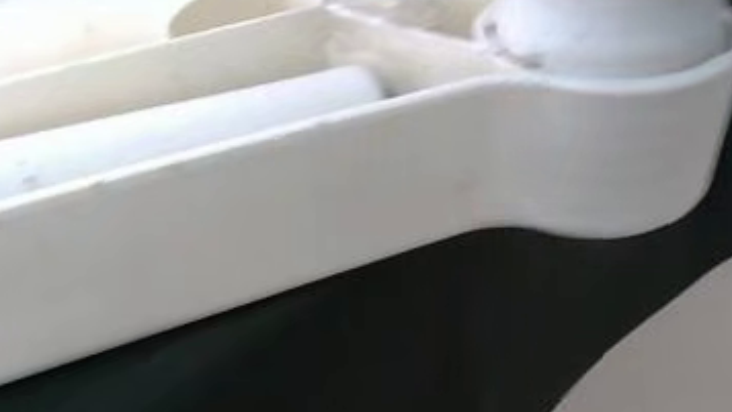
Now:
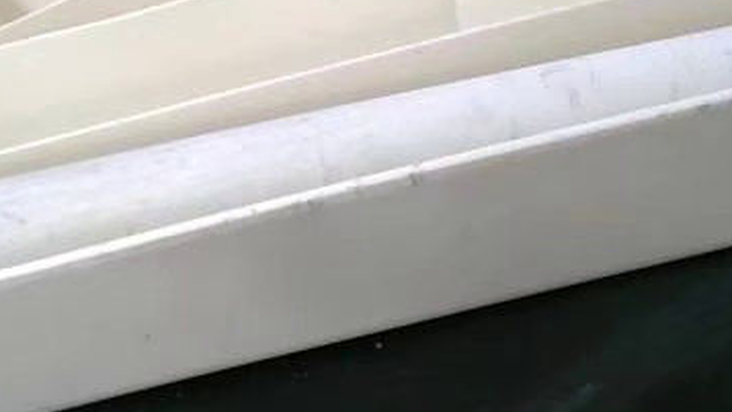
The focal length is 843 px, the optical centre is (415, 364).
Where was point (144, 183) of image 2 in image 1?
out of view
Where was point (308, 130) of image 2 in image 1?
out of view
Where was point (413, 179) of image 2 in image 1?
out of view
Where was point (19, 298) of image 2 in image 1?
out of view
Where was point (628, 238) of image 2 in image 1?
out of view
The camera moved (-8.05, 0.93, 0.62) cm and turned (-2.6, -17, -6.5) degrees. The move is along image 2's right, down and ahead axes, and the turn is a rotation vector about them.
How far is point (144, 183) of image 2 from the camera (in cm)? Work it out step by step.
Match in image 1: out of view, so can't triangulate
Depth ≈ 16.0 cm
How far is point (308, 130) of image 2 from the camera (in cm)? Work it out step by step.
Match in image 1: out of view, so can't triangulate
Depth ≈ 16.2 cm
